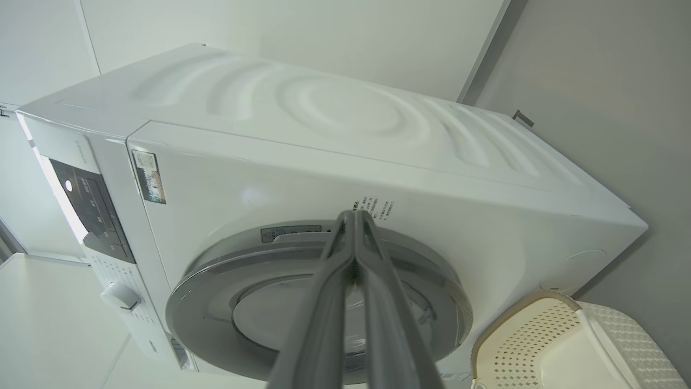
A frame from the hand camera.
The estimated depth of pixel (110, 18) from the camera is 707 mm.
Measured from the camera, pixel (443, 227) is 319 mm away.
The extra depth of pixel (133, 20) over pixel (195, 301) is 372 mm.
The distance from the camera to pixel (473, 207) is 295 mm.
